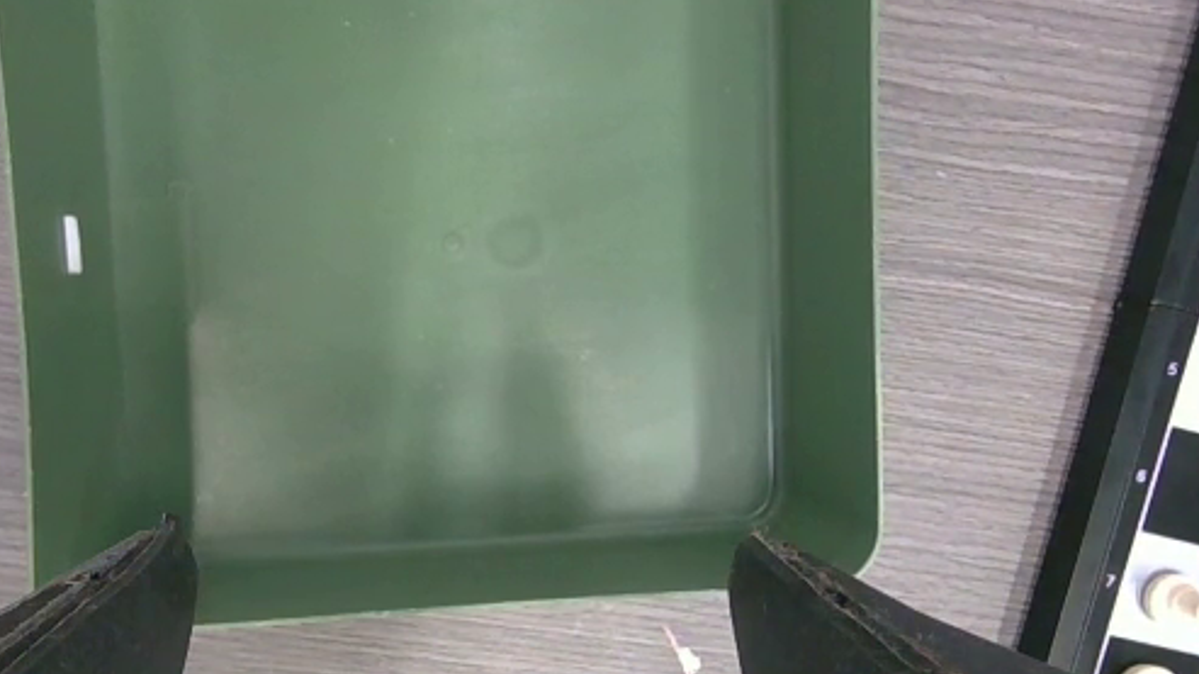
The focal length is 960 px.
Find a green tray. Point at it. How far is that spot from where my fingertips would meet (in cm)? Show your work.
Where the fingertips would meet: at (467, 555), depth ≈ 14.9 cm
Green tray: at (441, 171), depth ≈ 26.9 cm
Forward = object depth - fingertip depth = 26.9 - 14.9 = 12.0 cm
Right of the fingertips ≈ -1.0 cm
Down from the fingertips ≈ -9.3 cm
Distance = sqrt(forward^2 + right^2 + down^2) = sqrt(12.0^2 + (-1.0)^2 + (-9.3)^2) = 15.2 cm
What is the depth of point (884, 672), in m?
0.10
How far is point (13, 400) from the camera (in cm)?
26.9
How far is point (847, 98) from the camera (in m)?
0.23
